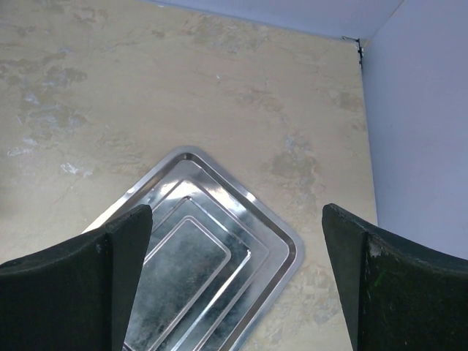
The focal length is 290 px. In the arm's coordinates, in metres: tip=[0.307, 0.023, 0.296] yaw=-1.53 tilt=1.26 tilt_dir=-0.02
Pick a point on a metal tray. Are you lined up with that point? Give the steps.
Metal tray: at (223, 256)
Where the gripper would land if lowered vertically: (204, 260)
Gap right in the image ≈ 0.027 m
Gap up in the image ≈ 0.006 m
Image right, in the arm's axes = (cos(yaw), sin(yaw)) = (cos(-1.53), sin(-1.53)) = (0.041, -0.999)
Image up, in the arm's axes = (-sin(yaw), cos(yaw)) = (0.999, 0.041)
Move = gap right * image right + gap up * image up = 0.027 * (0.041, -0.999) + 0.006 * (0.999, 0.041) = (0.007, -0.027) m
Target = tip + move = (0.307, 0.023) + (0.007, -0.027) = (0.314, -0.004) m
Distance to move = sqrt(0.007^2 + (-0.027)^2) = 0.028 m
Lined up (within 0.02 m)? 0.028 >= 0.02, so no
